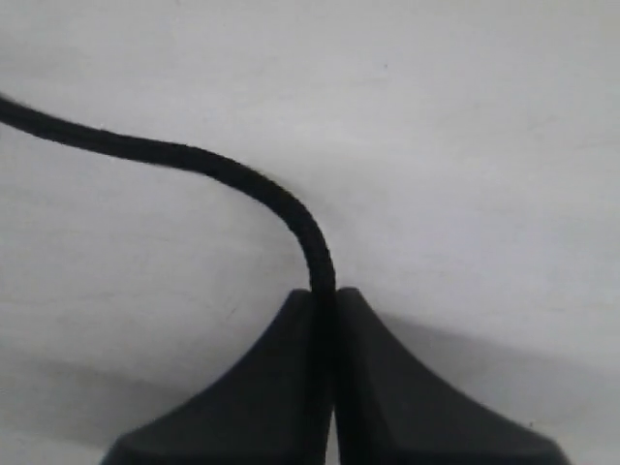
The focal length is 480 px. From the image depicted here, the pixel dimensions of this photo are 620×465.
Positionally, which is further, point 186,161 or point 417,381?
point 186,161

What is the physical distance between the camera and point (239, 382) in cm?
7.3

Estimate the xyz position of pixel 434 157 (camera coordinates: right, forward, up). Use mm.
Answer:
(41, 158, 18)

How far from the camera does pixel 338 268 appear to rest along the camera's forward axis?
15.6 centimetres

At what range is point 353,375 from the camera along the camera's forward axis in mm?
82

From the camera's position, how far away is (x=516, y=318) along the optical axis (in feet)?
0.52

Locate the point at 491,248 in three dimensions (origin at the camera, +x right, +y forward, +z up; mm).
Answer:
(60, 159, -12)

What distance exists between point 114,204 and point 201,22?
0.211 feet

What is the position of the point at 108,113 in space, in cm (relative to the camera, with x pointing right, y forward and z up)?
(-6.4, 15.2, 3.1)

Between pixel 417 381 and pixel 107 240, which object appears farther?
pixel 107 240

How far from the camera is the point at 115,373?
0.15 meters

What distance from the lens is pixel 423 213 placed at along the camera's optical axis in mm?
158

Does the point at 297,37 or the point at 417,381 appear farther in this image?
the point at 297,37

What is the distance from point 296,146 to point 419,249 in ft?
0.17

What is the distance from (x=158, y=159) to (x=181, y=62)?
3.2cm

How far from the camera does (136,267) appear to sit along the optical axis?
0.501ft

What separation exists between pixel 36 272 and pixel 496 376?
151 millimetres

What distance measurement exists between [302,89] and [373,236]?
0.05 metres

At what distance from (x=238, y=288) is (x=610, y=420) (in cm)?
13.2

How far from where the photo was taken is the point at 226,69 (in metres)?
0.15

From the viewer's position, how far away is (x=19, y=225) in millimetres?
151
